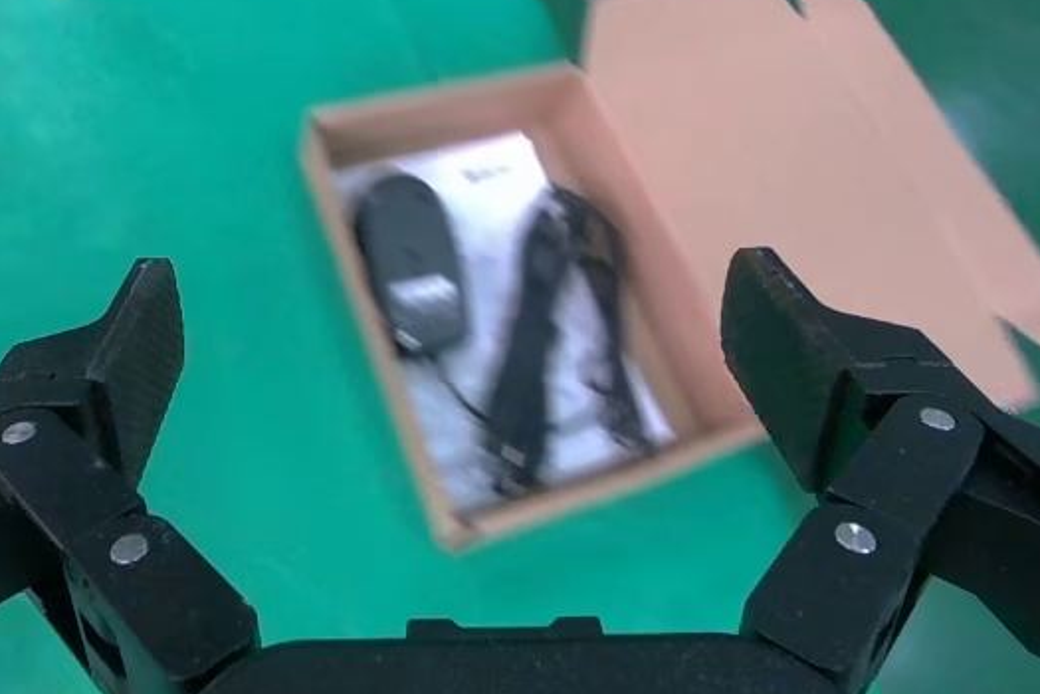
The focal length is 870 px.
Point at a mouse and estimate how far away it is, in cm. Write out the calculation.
Pixel: (415, 262)
Opposite edges: (385, 178), (442, 349)
Size in pixels = sqrt((442 - 385)^2 + (349 - 178)^2) = 180 px
True size: about 10.4 cm
Depth = focal length * true size / size in pixels = 870 * 10.4 / 180 = 50.3 cm
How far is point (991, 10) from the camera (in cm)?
63.5
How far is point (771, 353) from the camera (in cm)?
13.3
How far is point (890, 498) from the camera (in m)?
0.087
